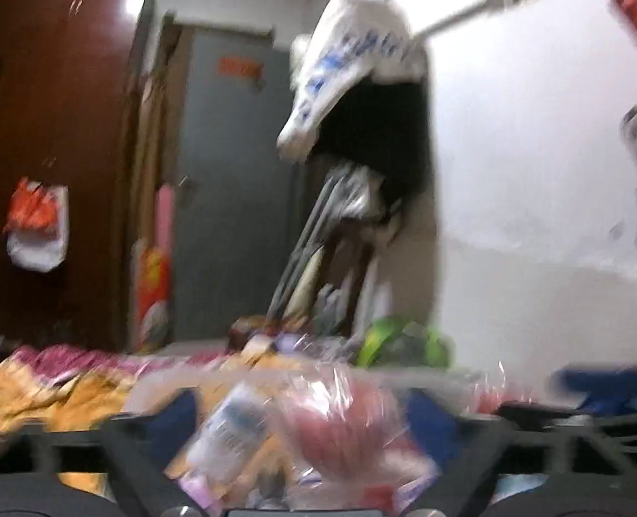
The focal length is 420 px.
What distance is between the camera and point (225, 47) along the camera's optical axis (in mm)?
2316

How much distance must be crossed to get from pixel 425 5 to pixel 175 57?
5.743ft

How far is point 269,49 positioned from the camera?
2.404m

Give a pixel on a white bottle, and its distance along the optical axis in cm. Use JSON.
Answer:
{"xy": [230, 432], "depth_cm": 25.8}

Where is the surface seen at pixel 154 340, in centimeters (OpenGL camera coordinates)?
(-97.2, -47.7, -228.5)

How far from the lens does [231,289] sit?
8.444 ft

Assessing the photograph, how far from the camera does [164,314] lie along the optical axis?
7.686ft

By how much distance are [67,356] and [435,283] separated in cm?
109.0

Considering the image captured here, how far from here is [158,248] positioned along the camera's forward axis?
7.909 feet

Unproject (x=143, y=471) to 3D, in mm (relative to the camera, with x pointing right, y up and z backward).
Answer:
(-35, -42, -70)

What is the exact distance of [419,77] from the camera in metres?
1.266

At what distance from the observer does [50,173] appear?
71.37 inches

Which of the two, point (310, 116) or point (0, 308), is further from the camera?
point (0, 308)

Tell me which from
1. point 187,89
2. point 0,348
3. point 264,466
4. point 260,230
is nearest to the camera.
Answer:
point 264,466

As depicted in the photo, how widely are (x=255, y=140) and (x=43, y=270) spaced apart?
147.4 centimetres

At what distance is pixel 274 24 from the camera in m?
2.563

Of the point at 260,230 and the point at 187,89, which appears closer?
the point at 187,89

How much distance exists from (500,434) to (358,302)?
155.8 centimetres
